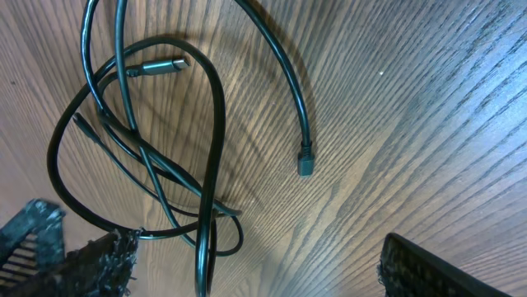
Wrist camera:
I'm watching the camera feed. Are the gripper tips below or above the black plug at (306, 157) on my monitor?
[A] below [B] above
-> A
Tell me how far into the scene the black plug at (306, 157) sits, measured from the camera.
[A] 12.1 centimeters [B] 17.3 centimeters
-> B
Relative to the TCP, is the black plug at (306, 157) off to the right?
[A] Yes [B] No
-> A
